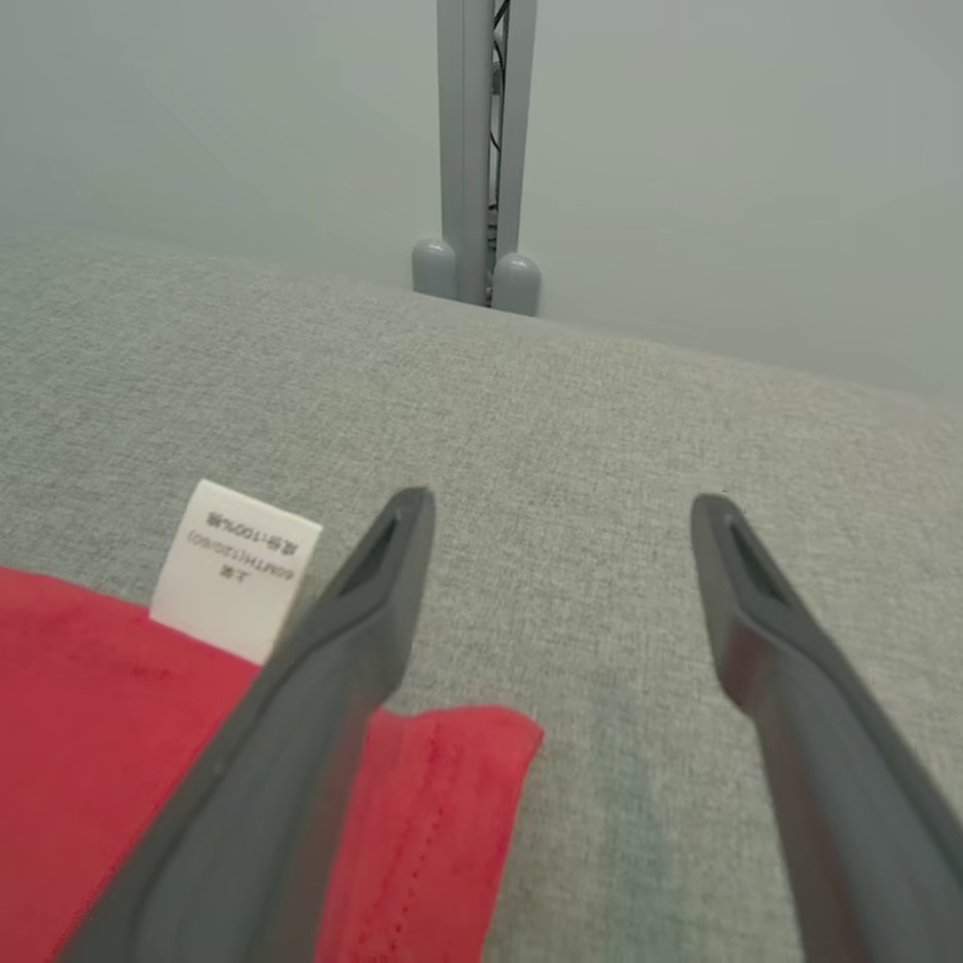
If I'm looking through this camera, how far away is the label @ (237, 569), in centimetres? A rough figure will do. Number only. 13
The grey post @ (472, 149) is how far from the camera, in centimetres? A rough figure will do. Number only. 50
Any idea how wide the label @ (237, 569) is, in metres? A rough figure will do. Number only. 0.03
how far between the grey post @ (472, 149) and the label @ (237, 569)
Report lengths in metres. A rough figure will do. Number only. 0.46
